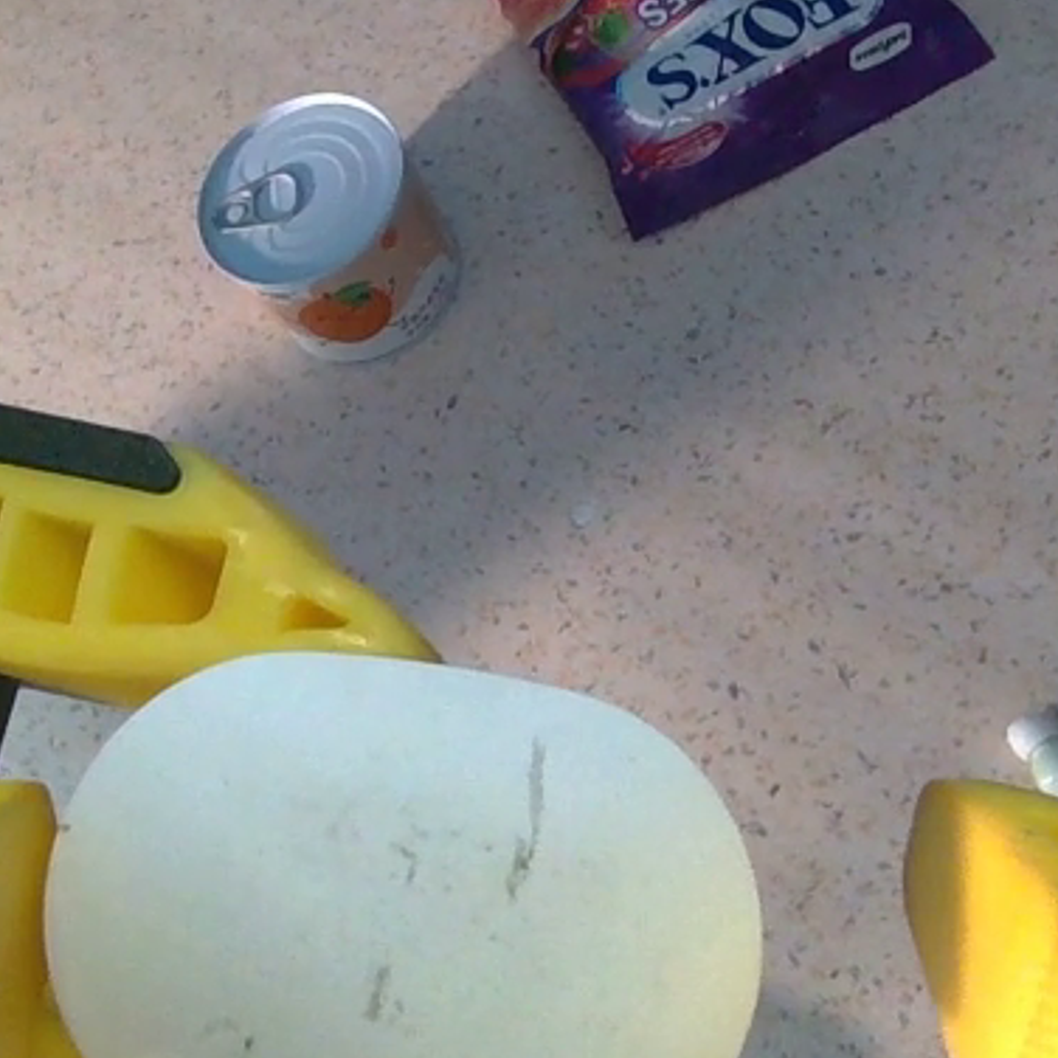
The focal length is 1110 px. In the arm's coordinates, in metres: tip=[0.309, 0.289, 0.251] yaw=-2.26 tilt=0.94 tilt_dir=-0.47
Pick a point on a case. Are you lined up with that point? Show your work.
Case: pixel (406, 870)
Where the gripper would land if lowered straight down: (484, 839)
Error right in the image: about -0.005 m
Error up in the image: about -0.003 m
Image right, in the arm's axes = (cos(yaw), sin(yaw)) = (cos(-2.26), sin(-2.26)) = (-0.636, -0.772)
Image up, in the arm's axes = (-sin(yaw), cos(yaw)) = (0.772, -0.636)
Move = error right * image right + error up * image up = -0.005 * (-0.636, -0.772) + (-0.003) * (0.772, -0.636) = (0.001, 0.006) m
New position = tip + move = (0.309, 0.289) + (0.001, 0.006) = (0.310, 0.295) m
Length of the move = sqrt(0.001^2 + 0.006^2) = 0.006 m
Lined up (within 0.02 m)? 0.006 < 0.02, so yes
